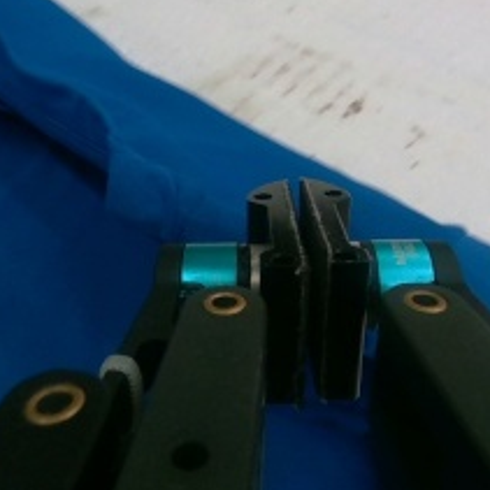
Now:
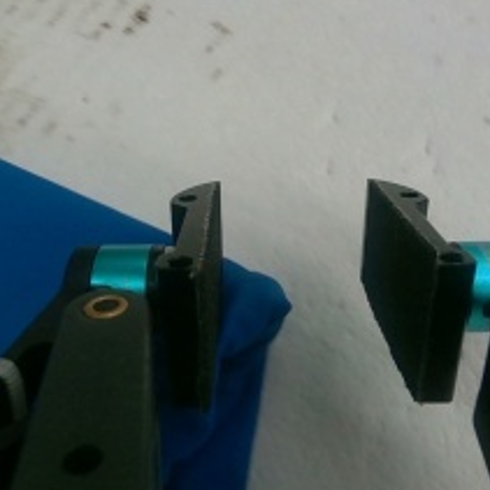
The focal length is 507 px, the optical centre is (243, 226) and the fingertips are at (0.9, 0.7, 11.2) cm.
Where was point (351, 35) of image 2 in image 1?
out of view
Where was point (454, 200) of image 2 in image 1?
out of view
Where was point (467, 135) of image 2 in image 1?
out of view
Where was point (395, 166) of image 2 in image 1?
out of view
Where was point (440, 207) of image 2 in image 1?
out of view
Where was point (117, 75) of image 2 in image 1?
[337, 145]
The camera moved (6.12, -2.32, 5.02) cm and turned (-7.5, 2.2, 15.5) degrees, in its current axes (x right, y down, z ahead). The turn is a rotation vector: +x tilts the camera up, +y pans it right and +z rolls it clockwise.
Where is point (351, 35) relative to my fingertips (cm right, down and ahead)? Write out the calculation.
Same point in image 1: out of view, so can't triangulate
Depth by eye: about 16.8 cm
Right of the camera = (x - centre x) * depth / focal length = (351 - 243) * 16.8 / 507 = 3.6 cm
Down from the camera = (y - centre y) * depth / focal length = (35 - 226) * 16.8 / 507 = -6.3 cm
From the fingertips = (right, down, depth) - fingertips = (3.6, -6.3, 16.8) - (0.9, 0.7, 11.2) = (2.7, -7.0, 5.6) cm
Would closing now pinch that exact spot? no
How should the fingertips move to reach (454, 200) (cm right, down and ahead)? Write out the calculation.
Same point in image 1: out of view, so can't triangulate
Depth by eye: about 13.3 cm
Right of the camera = (x - centre x) * depth / focal length = (454 - 243) * 13.3 / 507 = 5.5 cm
Down from the camera = (y - centre y) * depth / focal length = (200 - 226) * 13.3 / 507 = -0.7 cm
From the fingertips = (right, down, depth) - fingertips = (5.5, -0.7, 13.3) - (0.9, 0.7, 11.2) = (4.6, -1.4, 2.1) cm
Would closing now pinch that exact spot? no
